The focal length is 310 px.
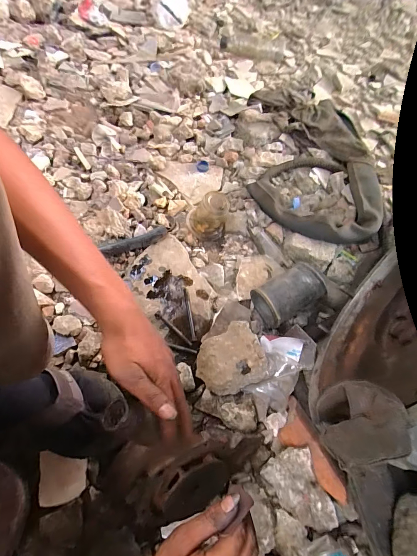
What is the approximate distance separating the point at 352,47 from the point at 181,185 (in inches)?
29.93

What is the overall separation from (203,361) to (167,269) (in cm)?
19.2

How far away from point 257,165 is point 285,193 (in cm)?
9.7

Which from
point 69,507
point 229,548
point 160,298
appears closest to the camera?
point 229,548

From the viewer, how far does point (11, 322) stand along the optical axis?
0.29m

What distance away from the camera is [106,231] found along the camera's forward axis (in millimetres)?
611

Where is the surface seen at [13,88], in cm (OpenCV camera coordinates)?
(-49.6, -48.0, 77.7)

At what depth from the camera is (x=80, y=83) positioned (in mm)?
809

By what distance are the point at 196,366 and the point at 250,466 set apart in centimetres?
17.2

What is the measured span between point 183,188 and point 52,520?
626mm

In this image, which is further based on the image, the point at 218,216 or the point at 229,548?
the point at 218,216

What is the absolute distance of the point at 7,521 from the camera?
372 mm

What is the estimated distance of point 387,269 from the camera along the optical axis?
468mm

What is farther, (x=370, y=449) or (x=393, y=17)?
(x=393, y=17)

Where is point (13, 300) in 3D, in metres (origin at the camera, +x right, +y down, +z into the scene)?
(-0.172, 0.020, 0.272)

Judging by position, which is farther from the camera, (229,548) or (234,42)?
(234,42)

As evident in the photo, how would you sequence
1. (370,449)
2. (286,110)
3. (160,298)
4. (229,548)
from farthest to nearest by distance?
(286,110), (160,298), (229,548), (370,449)

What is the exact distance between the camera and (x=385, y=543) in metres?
0.36

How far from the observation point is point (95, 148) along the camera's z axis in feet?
2.42

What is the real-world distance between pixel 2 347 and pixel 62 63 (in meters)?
0.88

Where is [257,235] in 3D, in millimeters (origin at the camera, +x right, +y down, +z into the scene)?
(104, -90, 645)

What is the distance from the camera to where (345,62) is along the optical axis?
90.4cm

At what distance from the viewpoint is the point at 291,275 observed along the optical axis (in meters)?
0.54
